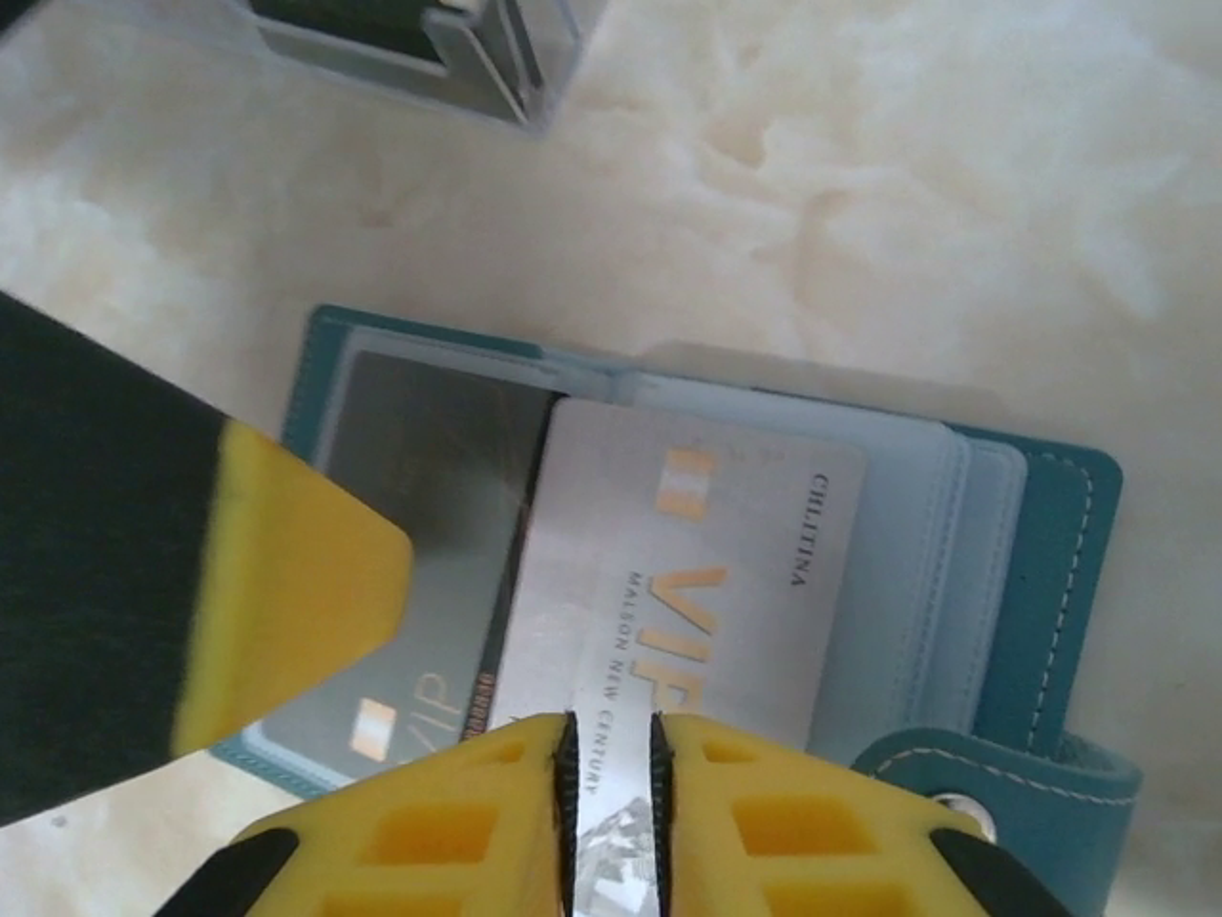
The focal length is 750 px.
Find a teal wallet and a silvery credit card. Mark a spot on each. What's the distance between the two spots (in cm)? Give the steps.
Teal wallet: at (944, 696), depth: about 11.1 cm
Silvery credit card: at (684, 554), depth: about 12.9 cm
Gap across the image: about 4.2 cm
Depth gap = 12.9 - 11.1 = 1.8 cm
Straight-line distance = sqrt(gap across the image^2 + depth gap^2) = sqrt(4.2^2 + 1.8^2) = 4.6 cm
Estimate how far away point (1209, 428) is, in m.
0.109
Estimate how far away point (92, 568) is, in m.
0.072
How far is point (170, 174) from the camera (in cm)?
20.7
